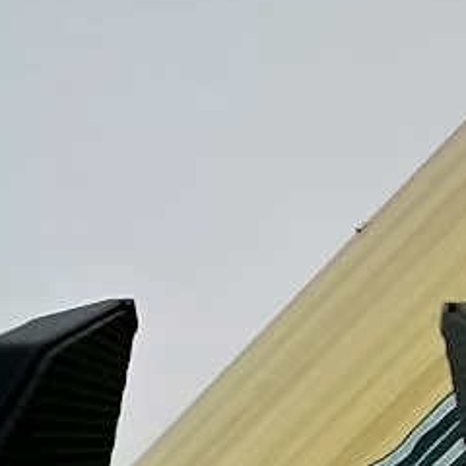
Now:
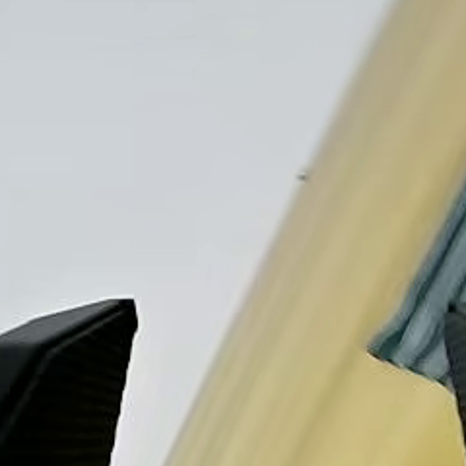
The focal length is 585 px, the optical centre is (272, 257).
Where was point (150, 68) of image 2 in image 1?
[242, 92]
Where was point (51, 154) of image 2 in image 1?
[124, 142]
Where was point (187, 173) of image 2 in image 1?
[243, 200]
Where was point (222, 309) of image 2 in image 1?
[233, 335]
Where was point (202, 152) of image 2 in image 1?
[264, 185]
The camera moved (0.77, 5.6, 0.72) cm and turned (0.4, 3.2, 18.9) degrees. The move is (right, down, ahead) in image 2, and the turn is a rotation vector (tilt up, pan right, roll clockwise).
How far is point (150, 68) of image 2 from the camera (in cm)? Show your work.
Same point in image 1: (242, 92)
Lens distortion: small
Corrected for the turn = (242, 92) rotated by (-0.4, -3.2, -18.9) degrees = (158, 119)
Shift in y = 119 − 68 = 51 px
Pixels from centre = 119 − 257 = -138 px
Depth = (focal length × move down − pixels from centre × move ahead) / shift = (585 × 5.6 − (-138) × 0.72) / 51 = (3276 − (-99.36)) / 51 = 3375.36 / 51 = 66.2 cm
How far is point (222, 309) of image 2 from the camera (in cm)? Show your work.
Same point in image 1: (233, 335)
Lens distortion: small
Corrected for the turn = (233, 335) rotated by (-0.4, -3.2, -18.9) degrees = (229, 353)
Shift in y = 353 − 309 = 44 px
Pixels from centre = 353 − 257 = 96 px
Depth = (focal length × move down − pixels from centre × move ahead) / shift = (585 × 5.6 − 96 × 0.72) / 44 = (3276 − 69.12) / 44 = 3206.88 / 44 = 72.9 cm
